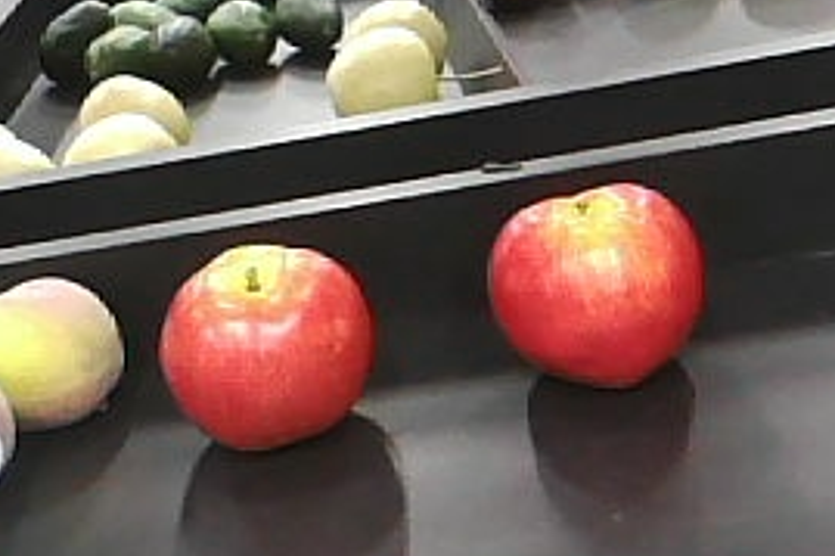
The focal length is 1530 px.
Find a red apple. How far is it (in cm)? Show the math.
Location: (268, 333)
Edges: (159, 347), (370, 347)
Apparent size = 370 − 159 = 211 px
True size ≈ 9.6 cm
Depth = focal length × true size / apparent size = 1530 × 9.6 / 211 = 69.6 cm
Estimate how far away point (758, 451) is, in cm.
64.0
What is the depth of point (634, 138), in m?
0.89
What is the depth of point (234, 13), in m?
1.30
